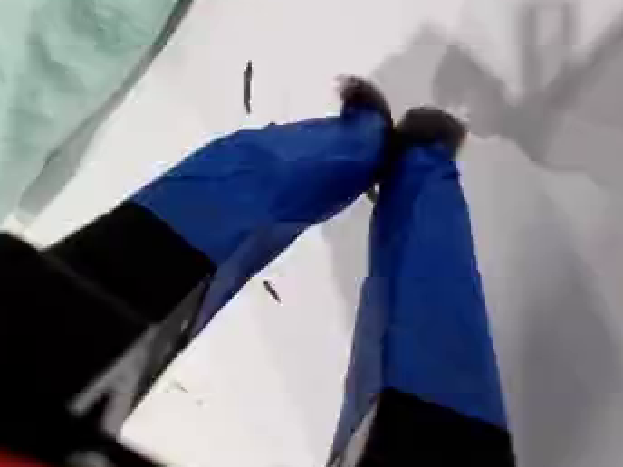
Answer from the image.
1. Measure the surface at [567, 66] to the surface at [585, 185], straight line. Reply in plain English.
Just about 23 mm.
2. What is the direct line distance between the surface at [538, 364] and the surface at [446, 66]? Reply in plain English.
~64 mm
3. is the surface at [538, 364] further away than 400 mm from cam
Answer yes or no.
no
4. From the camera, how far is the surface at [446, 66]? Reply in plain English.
The camera is 179 mm from the surface at [446, 66].
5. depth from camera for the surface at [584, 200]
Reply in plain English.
I'd estimate 166 mm.
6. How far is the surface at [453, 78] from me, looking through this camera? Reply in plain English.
That's 178 mm.
